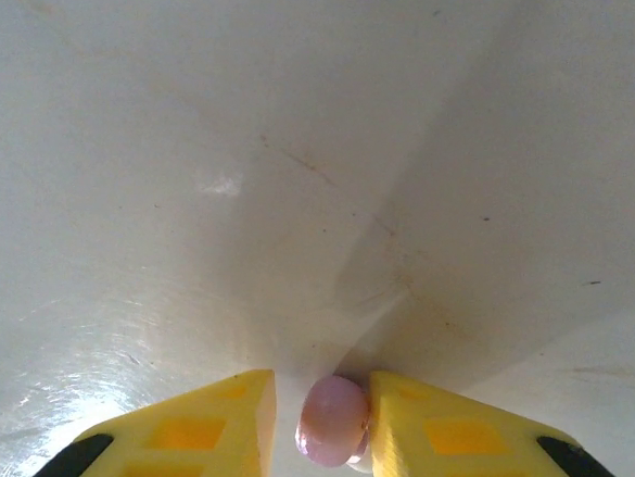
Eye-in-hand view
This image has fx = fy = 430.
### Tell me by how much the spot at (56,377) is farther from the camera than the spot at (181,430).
0.047 m

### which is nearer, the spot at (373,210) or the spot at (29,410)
the spot at (373,210)

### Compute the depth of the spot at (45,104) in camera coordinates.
0.067 m

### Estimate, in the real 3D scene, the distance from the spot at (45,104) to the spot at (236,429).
0.060 m

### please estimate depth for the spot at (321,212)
0.069 m

